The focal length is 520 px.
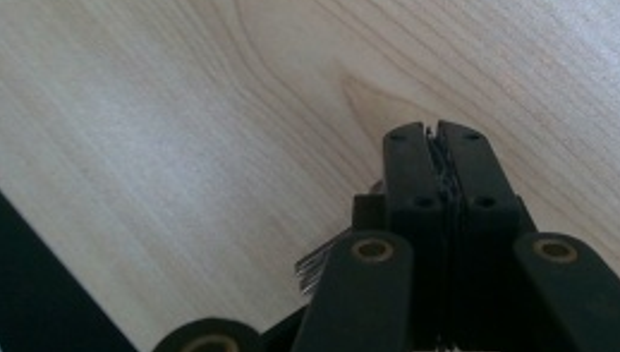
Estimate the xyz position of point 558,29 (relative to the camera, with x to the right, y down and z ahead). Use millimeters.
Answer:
(62, -36, 119)

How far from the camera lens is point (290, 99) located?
0.143m

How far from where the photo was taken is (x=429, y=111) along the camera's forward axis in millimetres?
132

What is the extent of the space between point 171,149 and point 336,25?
2.34 inches

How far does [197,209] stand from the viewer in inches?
6.11

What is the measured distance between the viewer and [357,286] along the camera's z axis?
6.7cm

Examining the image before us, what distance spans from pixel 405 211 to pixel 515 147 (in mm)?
60

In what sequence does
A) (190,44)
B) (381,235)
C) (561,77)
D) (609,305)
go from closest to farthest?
(609,305) < (381,235) < (561,77) < (190,44)

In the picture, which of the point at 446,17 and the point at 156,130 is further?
the point at 156,130

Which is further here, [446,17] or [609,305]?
[446,17]

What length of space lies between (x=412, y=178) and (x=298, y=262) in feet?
0.219

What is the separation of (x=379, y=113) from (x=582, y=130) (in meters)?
0.052

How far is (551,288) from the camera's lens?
0.062 m

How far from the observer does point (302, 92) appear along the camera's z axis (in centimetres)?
14.1

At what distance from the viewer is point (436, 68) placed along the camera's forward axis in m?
0.130

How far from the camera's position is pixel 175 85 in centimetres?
15.2

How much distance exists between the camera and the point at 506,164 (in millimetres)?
128

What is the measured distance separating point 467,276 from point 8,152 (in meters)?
0.149

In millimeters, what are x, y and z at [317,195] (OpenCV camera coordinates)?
(2, 5, 144)

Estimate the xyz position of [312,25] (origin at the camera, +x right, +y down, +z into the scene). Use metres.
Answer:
(0.001, -0.040, 0.138)

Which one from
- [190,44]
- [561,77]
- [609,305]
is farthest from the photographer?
[190,44]

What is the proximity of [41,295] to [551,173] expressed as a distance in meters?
0.218

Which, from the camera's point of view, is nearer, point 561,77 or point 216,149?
point 561,77
